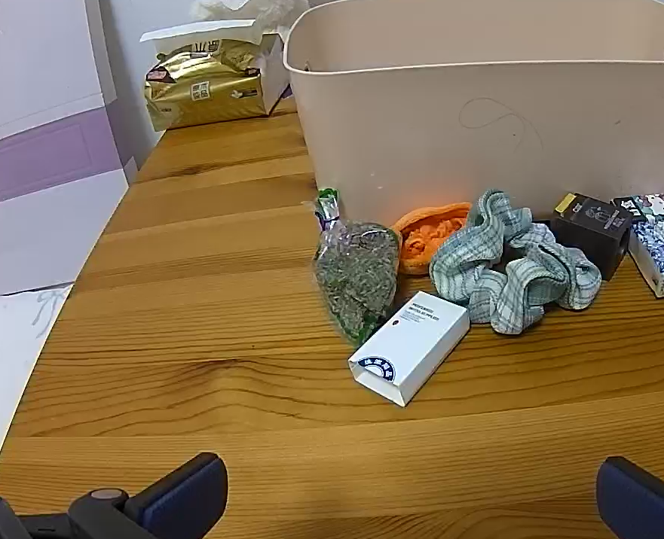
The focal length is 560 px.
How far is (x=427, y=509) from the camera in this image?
0.21 metres

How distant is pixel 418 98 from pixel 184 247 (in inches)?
7.94

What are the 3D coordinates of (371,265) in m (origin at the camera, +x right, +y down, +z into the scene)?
(0.020, -0.002, 0.294)

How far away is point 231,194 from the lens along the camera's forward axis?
44.2 centimetres

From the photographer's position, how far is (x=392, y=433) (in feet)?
0.81

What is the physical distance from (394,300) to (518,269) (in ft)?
0.26

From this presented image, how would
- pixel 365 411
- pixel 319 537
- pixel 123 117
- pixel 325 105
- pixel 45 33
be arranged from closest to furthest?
pixel 319 537, pixel 365 411, pixel 325 105, pixel 45 33, pixel 123 117

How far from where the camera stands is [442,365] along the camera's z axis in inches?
10.77

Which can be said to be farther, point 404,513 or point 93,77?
point 93,77

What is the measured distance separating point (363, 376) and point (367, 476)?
5.1cm

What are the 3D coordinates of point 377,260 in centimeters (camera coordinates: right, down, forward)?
(2.4, -0.5, 29.6)

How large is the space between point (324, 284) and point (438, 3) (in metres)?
0.28

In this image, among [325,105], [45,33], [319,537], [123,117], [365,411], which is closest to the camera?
[319,537]

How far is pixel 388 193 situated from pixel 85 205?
584 millimetres

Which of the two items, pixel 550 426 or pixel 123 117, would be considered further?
pixel 123 117

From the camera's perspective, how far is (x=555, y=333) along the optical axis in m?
0.28

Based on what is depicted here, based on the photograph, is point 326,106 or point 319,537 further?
point 326,106

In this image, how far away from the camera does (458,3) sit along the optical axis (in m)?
0.43

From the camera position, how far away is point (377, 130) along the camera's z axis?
299 mm

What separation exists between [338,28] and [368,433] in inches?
13.17

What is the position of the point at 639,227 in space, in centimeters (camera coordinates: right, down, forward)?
(18.0, -2.8, 29.8)

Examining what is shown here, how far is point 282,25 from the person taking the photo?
603 millimetres

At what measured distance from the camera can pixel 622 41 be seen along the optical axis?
42.0cm
